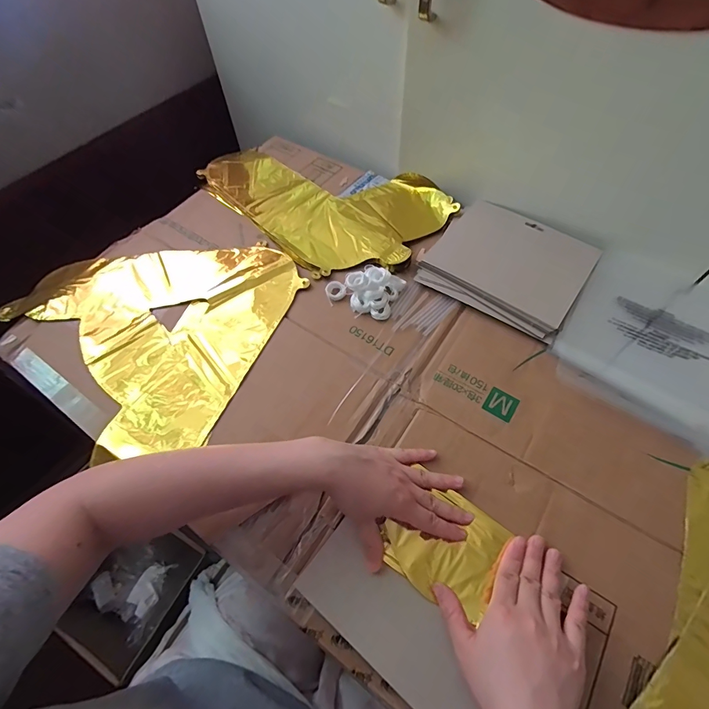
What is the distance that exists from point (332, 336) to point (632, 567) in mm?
386

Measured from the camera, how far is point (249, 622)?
0.454m

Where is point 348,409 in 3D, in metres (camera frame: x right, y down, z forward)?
(-0.007, 0.064, 0.442)

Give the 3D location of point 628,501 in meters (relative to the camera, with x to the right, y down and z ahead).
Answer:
(0.276, 0.148, 0.389)

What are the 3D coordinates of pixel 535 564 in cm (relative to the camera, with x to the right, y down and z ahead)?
(16.6, 19.2, 35.3)

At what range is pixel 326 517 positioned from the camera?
388 mm

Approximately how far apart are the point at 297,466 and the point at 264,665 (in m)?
0.292

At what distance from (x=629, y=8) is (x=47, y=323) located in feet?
2.477

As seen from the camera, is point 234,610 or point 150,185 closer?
point 234,610

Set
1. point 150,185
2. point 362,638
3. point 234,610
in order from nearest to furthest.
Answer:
point 362,638 < point 234,610 < point 150,185

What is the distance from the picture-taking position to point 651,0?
356 millimetres

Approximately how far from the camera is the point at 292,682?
1.495ft

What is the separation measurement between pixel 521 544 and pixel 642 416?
211 millimetres

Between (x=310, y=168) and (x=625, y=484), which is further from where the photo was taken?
(x=310, y=168)

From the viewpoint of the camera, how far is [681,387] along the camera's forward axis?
1.708ft

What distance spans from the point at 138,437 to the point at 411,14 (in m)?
0.604

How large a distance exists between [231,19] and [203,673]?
3.725 ft

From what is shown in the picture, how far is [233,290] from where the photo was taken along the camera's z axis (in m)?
0.533

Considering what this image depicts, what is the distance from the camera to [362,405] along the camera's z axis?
0.445 meters

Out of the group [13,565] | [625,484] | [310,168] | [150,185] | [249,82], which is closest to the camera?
[13,565]

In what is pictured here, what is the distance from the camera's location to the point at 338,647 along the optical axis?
1.100 ft

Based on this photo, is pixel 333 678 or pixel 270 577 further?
pixel 333 678

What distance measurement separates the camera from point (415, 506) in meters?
0.356
